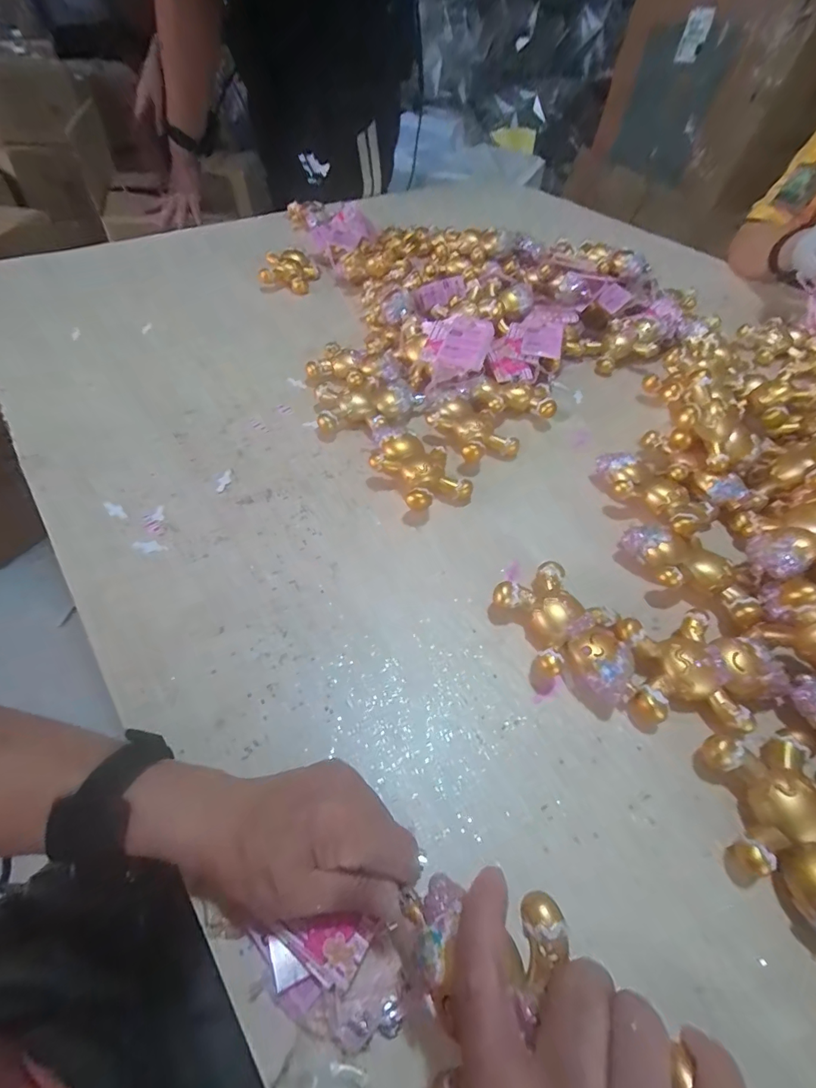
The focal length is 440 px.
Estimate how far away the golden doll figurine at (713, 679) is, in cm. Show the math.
Endpoints: (635, 692), (786, 691)
Actual size ≈ 11.1 cm
Size in the image = √((786 - 635)² + (692 - 691)²) = 151 px
Distance from the camera = focal length · actual size / size in the image = 440 · 11.1 / 151 = 32.3 cm
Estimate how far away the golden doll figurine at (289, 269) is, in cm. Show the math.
Endpoints: (258, 273), (320, 273)
Actual size ≈ 9.8 cm
Size in the image = 320 - 258 = 62 px
Distance from the camera = focal length · actual size / size in the image = 440 · 9.8 / 62 = 69.5 cm
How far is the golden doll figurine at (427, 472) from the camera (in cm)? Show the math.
Endpoints: (390, 433), (456, 505)
Actual size ≈ 9.7 cm
Size in the image = √((456 - 390)² + (505 - 433)²) = 98 px
Distance from the camera = focal length · actual size / size in the image = 440 · 9.7 / 98 = 43.6 cm
